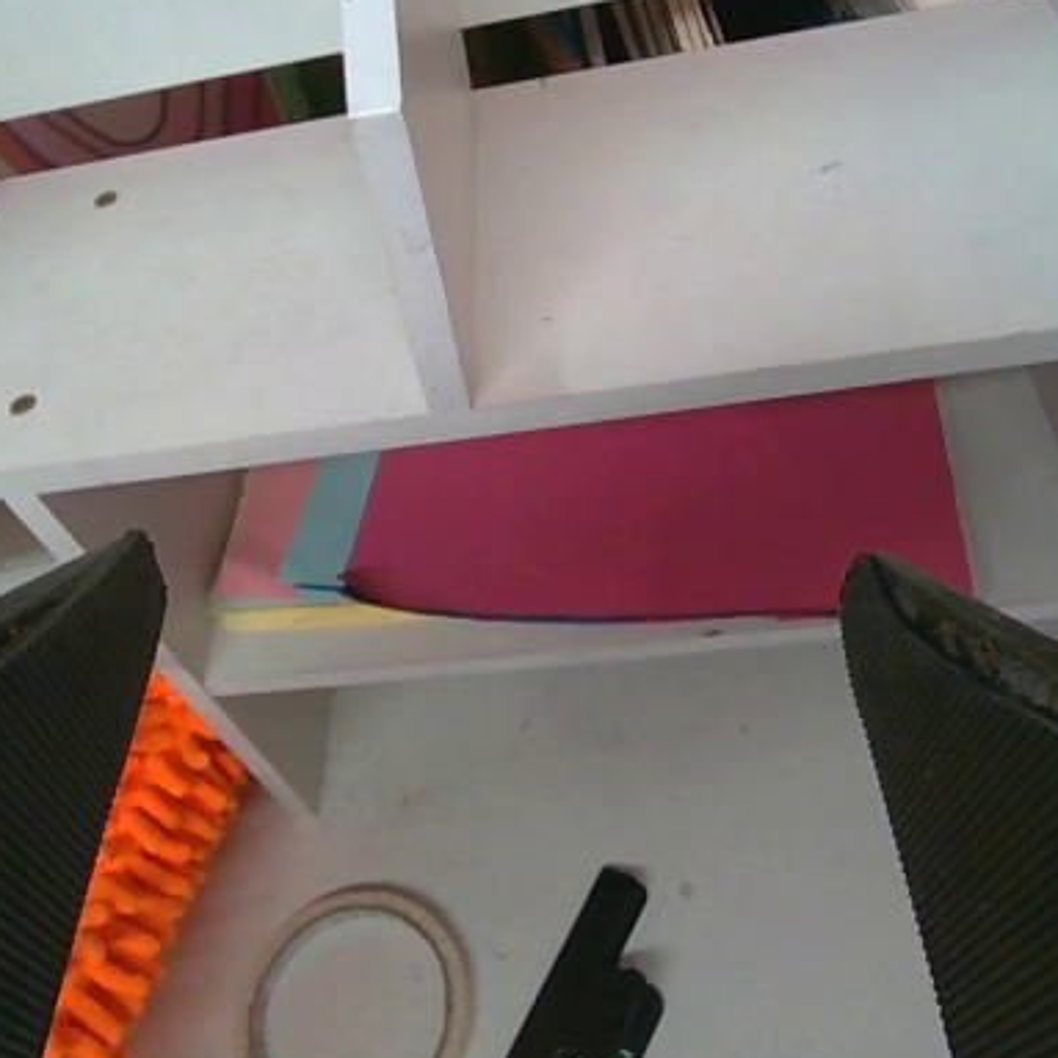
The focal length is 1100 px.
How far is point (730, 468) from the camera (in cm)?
39.3
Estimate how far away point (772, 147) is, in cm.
31.8
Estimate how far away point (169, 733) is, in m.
0.42
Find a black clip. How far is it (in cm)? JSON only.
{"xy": [598, 1012], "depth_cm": 39.9}
